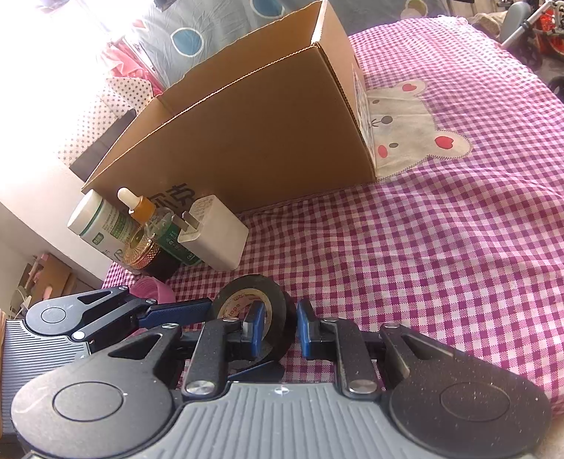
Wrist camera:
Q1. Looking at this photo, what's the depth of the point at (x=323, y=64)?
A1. 0.125 metres.

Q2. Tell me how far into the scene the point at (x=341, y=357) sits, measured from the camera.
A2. 0.071 metres.

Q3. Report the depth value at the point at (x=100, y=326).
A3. 0.125 metres.

